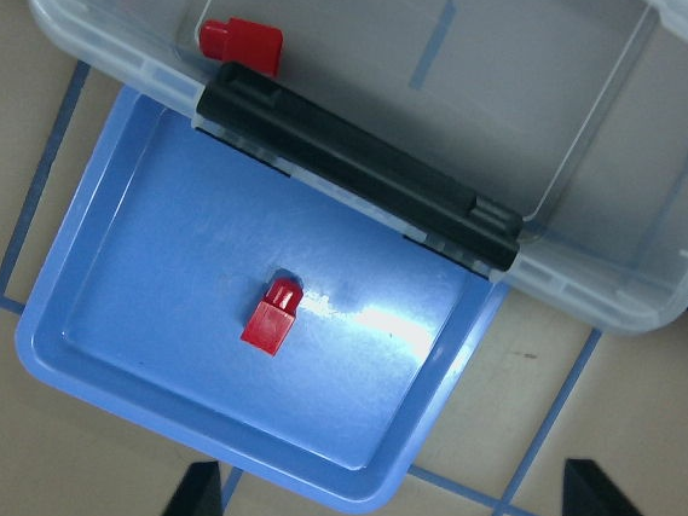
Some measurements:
### Now determine: pixel 253,138 or pixel 382,404, which is farther from the camera?
Pixel 382,404.

### Give me the depth of pixel 137,195. In metres, please.
0.447 meters.

### How far back from the lens is pixel 440,151? In metres, please.
0.453 meters.

### What depth does the camera see pixel 537,482 at? In metres, please.
0.510 meters.

### For the log: distance between pixel 440,151 and pixel 362,33? In metres, please.
0.111 meters.

